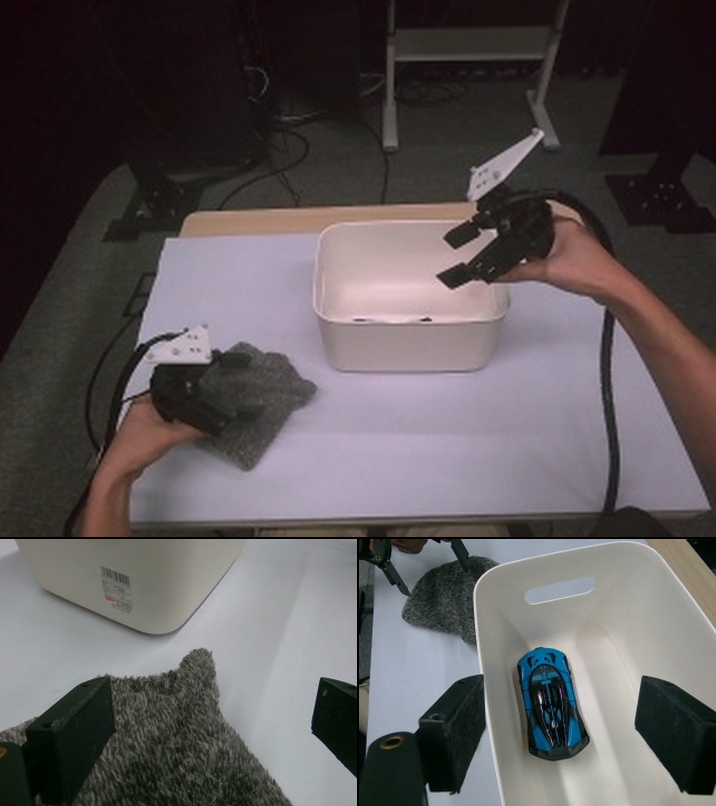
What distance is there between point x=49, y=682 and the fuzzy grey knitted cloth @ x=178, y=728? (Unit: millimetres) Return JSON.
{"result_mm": 121}

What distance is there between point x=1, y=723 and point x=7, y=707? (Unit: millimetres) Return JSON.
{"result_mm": 13}

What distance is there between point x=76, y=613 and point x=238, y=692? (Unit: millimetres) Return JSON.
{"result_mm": 173}

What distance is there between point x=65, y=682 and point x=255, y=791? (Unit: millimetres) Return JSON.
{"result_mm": 157}

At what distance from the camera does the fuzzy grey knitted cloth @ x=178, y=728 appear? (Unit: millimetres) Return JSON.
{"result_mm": 127}

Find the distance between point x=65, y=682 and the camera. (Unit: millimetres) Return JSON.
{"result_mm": 195}

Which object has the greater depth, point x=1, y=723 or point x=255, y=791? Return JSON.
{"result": "point x=1, y=723"}

